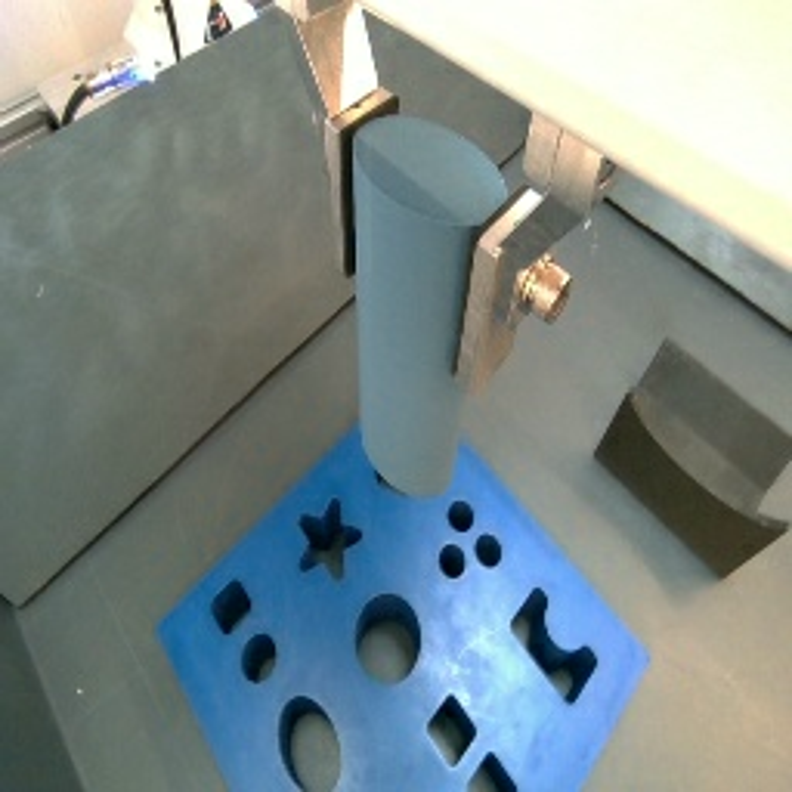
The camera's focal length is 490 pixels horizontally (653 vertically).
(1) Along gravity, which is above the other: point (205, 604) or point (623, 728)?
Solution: point (205, 604)
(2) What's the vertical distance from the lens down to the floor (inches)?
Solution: 14.8
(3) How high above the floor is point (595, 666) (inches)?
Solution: 1.9
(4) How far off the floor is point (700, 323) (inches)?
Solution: 0.0
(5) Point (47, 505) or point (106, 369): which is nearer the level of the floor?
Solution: point (47, 505)
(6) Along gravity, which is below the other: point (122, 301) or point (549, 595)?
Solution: point (549, 595)
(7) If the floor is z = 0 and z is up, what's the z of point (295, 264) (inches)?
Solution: 1.8
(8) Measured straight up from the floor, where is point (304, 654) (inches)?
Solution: 1.9
